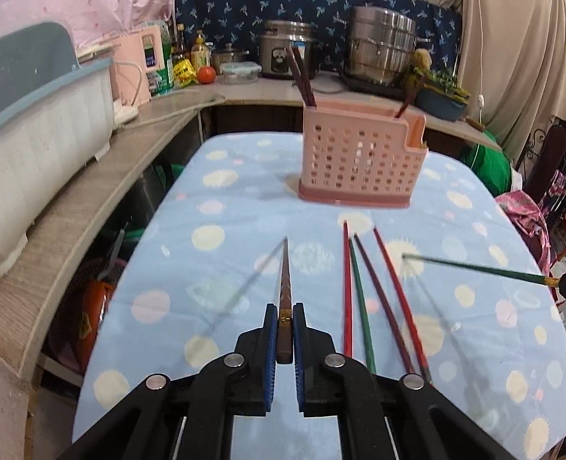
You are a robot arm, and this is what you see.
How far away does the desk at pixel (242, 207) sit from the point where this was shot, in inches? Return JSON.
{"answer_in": 14.6}
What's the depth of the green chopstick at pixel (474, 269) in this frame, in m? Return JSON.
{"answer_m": 0.290}
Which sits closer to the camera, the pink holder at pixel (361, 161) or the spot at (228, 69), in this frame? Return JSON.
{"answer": "pink holder at pixel (361, 161)"}
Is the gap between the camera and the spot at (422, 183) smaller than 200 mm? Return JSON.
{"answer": false}
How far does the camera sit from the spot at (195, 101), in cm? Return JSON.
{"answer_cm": 58.1}
